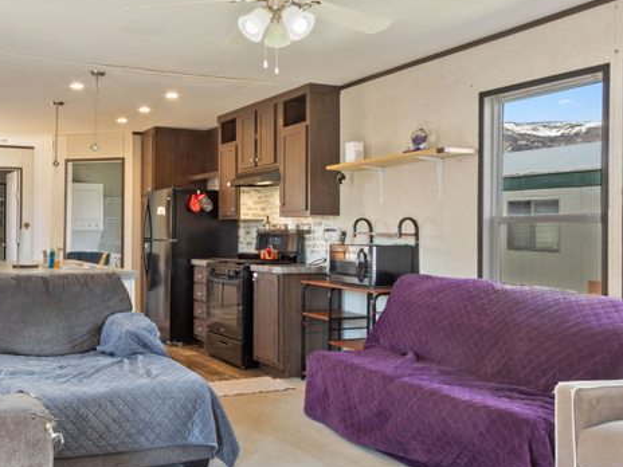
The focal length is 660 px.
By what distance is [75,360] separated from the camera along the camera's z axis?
3491 mm

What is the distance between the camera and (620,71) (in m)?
3.78

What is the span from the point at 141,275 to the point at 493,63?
4.54m

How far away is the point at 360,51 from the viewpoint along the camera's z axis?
464 centimetres

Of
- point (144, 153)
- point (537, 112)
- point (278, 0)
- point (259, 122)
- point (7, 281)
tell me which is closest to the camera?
point (278, 0)

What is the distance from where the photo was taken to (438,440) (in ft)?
10.3

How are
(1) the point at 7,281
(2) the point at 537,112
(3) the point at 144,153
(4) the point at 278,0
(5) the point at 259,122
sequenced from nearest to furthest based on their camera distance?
(4) the point at 278,0 → (1) the point at 7,281 → (2) the point at 537,112 → (5) the point at 259,122 → (3) the point at 144,153

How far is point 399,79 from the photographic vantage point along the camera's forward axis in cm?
512

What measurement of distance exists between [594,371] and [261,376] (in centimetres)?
278

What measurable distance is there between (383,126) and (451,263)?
1226mm

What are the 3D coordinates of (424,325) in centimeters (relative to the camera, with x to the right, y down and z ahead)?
(63, 54, 401)

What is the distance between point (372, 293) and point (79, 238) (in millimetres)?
4917

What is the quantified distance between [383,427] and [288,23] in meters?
2.02

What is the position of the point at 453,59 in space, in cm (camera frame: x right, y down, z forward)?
(91, -117, 471)

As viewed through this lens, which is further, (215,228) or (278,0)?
(215,228)

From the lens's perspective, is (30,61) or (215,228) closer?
(30,61)

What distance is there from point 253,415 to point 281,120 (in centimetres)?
282

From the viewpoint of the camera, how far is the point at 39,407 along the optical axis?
1969mm

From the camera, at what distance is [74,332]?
371 centimetres

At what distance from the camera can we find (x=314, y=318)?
5.21 metres

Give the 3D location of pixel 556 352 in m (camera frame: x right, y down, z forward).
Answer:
(1.12, 0.56, 3.32)

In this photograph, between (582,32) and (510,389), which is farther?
(582,32)

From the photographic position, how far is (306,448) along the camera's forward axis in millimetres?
3505
